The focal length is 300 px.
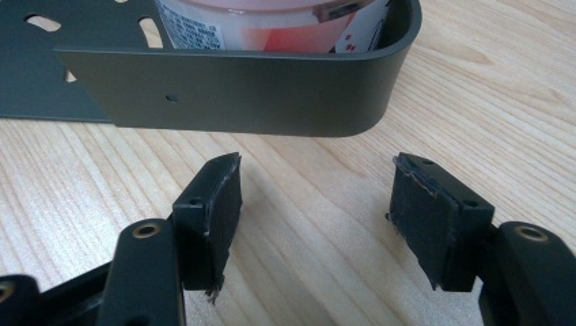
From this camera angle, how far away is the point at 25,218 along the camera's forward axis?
0.355ft

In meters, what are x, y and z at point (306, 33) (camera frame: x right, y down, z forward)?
(0.006, -0.039, 0.090)

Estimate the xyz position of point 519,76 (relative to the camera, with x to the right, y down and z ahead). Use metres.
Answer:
(0.111, -0.041, 0.140)

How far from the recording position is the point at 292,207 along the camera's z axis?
109 millimetres

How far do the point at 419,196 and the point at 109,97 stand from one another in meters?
0.113

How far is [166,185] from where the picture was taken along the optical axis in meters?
0.114

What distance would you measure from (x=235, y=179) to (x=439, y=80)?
0.112 meters

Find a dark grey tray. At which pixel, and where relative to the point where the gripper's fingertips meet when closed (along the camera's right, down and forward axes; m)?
(238, 87), offset (-0.026, -0.033, -0.010)

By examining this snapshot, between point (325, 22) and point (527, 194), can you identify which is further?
point (527, 194)

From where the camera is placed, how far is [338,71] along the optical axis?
9.3 centimetres

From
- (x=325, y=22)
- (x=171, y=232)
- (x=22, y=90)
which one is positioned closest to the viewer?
(x=171, y=232)

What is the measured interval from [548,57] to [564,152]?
5.8 centimetres

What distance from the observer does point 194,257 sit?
2.59 inches

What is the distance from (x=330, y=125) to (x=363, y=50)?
0.098 ft

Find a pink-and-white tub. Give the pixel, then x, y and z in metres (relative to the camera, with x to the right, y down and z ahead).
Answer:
(272, 26), at (-0.004, -0.040, 0.086)

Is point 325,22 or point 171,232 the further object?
point 325,22

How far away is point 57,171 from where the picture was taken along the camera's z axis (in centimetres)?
11.8

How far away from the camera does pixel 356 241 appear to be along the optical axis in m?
0.103

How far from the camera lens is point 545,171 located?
11.5 centimetres
